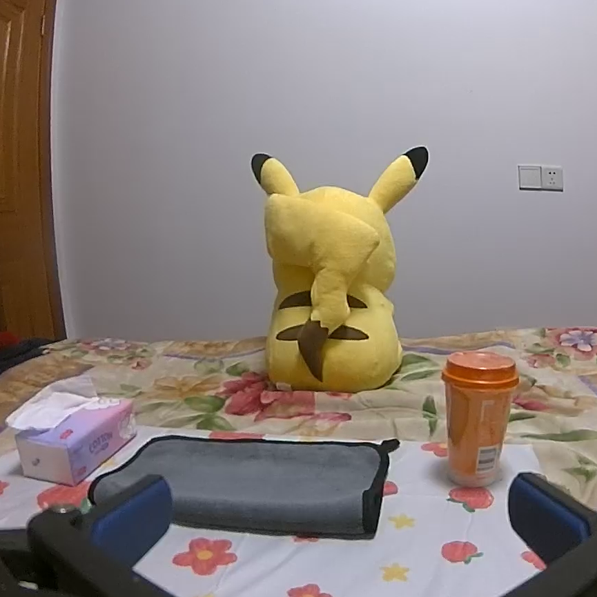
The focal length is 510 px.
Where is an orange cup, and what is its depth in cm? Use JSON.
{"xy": [480, 380], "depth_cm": 48.6}
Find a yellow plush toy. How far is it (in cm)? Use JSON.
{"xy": [330, 243], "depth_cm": 78.9}
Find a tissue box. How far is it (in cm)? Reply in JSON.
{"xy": [65, 452], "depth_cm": 50.4}
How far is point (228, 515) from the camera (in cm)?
45.3
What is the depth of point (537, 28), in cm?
149.8
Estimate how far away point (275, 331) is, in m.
0.878
